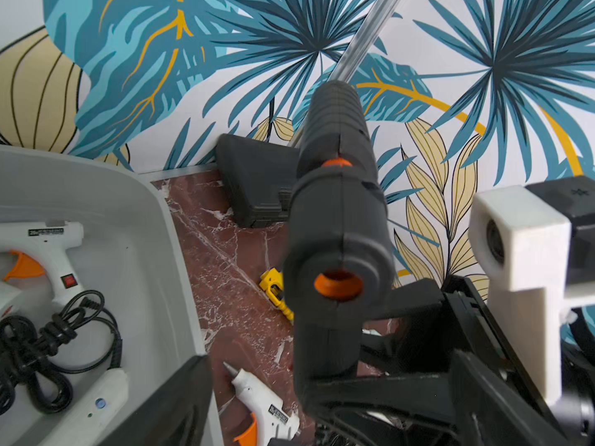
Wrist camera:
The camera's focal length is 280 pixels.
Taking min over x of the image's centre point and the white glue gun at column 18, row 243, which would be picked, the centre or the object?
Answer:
the object
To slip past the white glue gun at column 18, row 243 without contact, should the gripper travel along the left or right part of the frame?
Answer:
right
